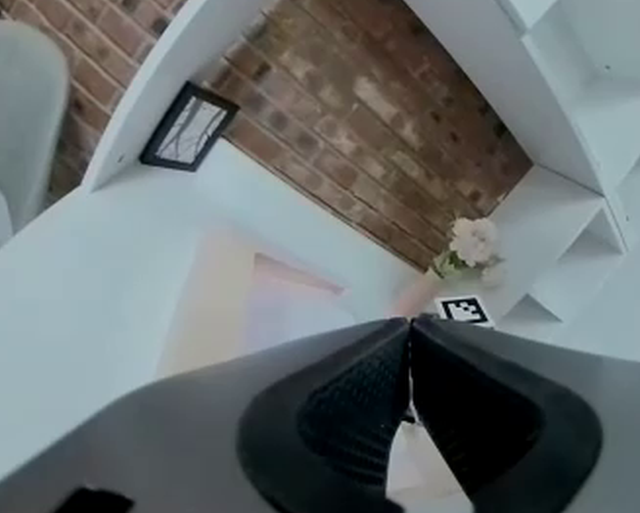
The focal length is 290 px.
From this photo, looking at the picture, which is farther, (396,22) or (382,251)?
(382,251)

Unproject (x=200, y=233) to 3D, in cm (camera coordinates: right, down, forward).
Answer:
(-18.4, -2.9, 47.1)

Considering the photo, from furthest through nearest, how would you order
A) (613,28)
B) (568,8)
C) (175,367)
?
(568,8) → (613,28) → (175,367)

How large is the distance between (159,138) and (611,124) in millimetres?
917

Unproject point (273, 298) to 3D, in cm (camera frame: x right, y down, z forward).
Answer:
(-7.0, 6.3, 46.8)

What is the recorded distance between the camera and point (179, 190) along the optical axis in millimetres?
496

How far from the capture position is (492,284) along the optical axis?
60.3 cm

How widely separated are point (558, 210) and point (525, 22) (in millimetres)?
445

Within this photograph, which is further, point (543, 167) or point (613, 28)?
point (543, 167)

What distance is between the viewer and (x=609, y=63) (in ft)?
1.276

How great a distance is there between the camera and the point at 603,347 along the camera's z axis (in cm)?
55.3

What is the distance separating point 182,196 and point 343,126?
35.3 centimetres

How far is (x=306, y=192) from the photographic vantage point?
69.7 cm

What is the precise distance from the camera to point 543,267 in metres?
0.507

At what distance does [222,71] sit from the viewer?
0.533 metres

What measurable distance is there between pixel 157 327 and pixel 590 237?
0.976 meters

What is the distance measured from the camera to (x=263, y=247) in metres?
0.424

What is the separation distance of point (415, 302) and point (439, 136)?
1.339 feet

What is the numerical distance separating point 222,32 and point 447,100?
0.503m

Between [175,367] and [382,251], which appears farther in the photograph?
[382,251]

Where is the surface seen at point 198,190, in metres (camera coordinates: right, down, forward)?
(-0.223, -0.109, 0.540)

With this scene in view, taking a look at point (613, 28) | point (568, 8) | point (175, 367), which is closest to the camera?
point (175, 367)

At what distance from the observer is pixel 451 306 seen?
1.221 feet
